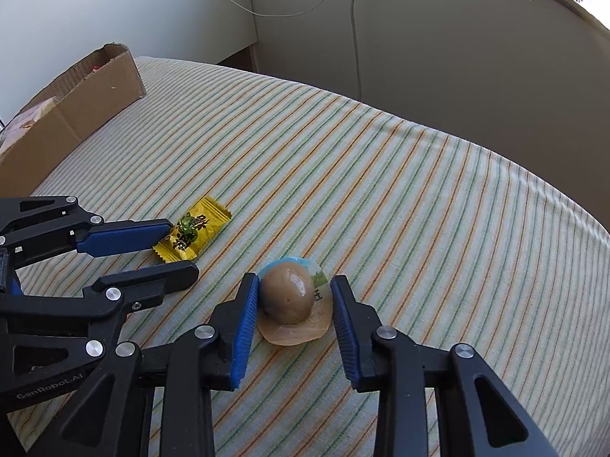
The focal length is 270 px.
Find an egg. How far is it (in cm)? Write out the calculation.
Pixel: (286, 289)
Edges: (287, 261), (287, 323)
Apparent size = 323 - 261 = 62 px
Real size: about 2.8 cm
Depth = focal length * real size / apparent size = 270 * 2.8 / 62 = 12.2 cm
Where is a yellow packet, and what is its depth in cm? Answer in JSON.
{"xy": [202, 221], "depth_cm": 14.4}
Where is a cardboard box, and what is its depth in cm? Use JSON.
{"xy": [92, 97], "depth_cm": 20.4}
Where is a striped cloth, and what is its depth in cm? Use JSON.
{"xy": [444, 235], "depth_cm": 13.3}
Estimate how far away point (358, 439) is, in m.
0.083
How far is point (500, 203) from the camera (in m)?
0.138
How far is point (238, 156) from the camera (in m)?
0.181
